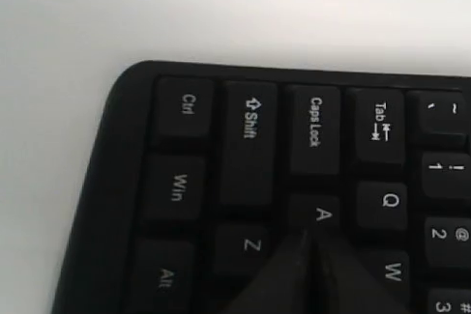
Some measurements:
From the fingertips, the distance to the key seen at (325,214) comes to 2.0 cm.
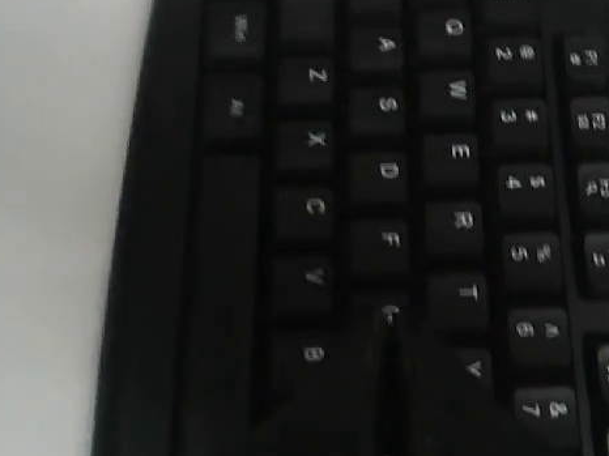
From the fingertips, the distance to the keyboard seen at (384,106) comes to 7.8 cm.
